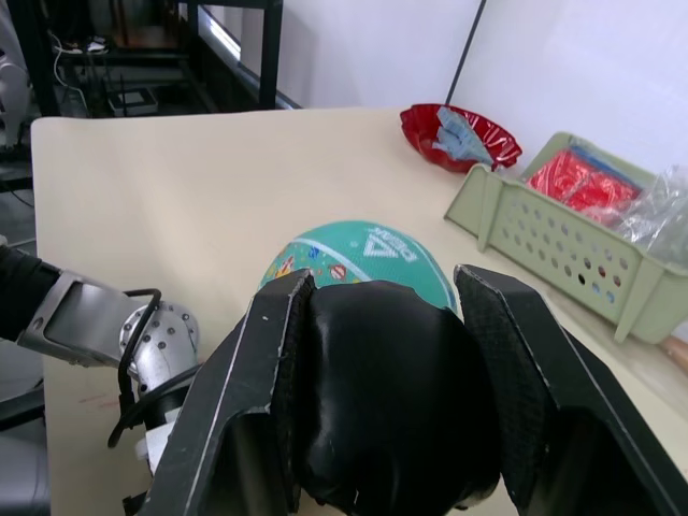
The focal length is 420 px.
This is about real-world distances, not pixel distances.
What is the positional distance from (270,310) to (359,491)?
0.106ft

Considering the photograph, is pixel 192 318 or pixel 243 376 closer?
pixel 243 376

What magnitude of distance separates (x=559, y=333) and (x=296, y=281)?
0.158 feet

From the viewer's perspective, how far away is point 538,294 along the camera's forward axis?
7.3 cm

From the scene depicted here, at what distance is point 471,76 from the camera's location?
3.234 ft

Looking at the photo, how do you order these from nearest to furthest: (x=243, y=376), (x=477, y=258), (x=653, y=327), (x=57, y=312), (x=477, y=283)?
(x=243, y=376) → (x=477, y=283) → (x=57, y=312) → (x=653, y=327) → (x=477, y=258)

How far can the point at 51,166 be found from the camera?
0.588 metres

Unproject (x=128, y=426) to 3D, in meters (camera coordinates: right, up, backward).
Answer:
(-0.155, -0.120, -0.291)

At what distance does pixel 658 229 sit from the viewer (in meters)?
0.513

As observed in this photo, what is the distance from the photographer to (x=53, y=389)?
0.366 metres

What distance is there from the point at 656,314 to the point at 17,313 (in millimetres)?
599

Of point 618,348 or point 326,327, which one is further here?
point 618,348

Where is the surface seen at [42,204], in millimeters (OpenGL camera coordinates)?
(-393, 64, -528)

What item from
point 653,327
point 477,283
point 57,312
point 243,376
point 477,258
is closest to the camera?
point 243,376

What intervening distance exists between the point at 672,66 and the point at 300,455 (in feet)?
2.796

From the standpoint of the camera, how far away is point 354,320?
77 millimetres

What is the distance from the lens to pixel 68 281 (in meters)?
0.310

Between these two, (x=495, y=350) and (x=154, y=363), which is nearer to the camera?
(x=495, y=350)

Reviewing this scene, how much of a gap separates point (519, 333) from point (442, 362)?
15 mm

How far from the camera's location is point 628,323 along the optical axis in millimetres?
482

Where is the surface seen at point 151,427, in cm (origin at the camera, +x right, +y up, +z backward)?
(-13.8, -12.0, -28.9)

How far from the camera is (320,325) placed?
3.04 inches
